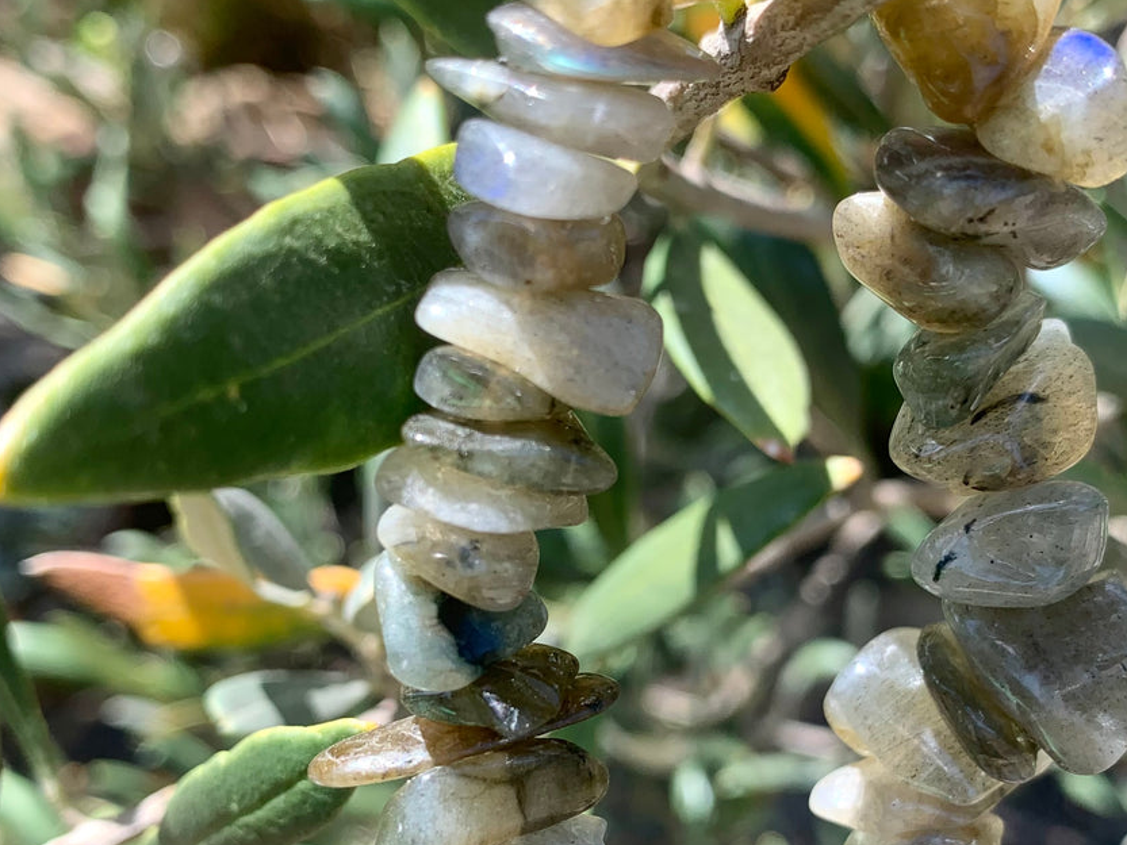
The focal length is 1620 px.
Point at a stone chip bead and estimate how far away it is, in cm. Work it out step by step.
Pixel: (563, 108)
Opposite edges: (428, 70), (670, 137)
Size in the image = √((670 − 428)² + (137 − 70)²) = 251 px
Actual size ≈ 1.2 cm
Depth = focal length × actual size ÷ size in the image = 1620 × 1.2 ÷ 251 = 7.7 cm
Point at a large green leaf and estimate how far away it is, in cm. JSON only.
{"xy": [244, 354], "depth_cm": 8.0}
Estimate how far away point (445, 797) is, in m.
0.090
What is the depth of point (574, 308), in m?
0.081
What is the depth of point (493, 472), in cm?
8.2
